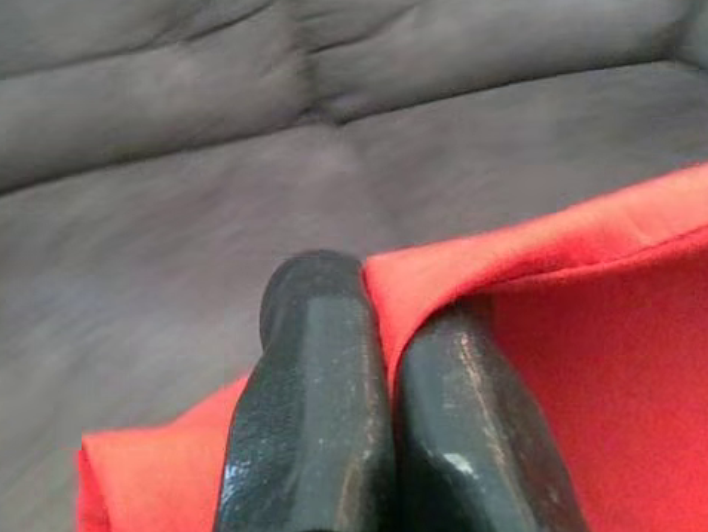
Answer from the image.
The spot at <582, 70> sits 32.5in from the camera.
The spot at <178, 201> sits 24.1in from the camera.
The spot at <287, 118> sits 29.1in from the camera.
